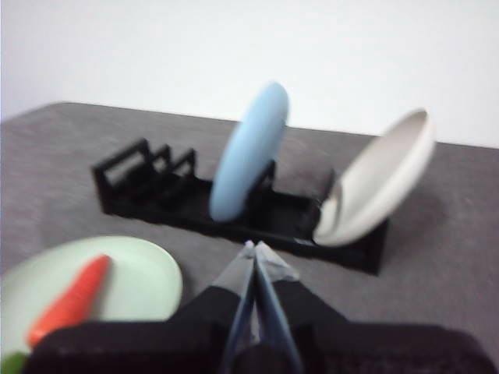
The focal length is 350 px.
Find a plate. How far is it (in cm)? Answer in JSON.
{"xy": [371, 206], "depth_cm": 34.5}
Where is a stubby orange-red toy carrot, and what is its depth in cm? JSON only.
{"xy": [70, 309], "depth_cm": 34.0}
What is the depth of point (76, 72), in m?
0.940
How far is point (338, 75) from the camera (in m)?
0.732
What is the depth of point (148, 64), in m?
0.862
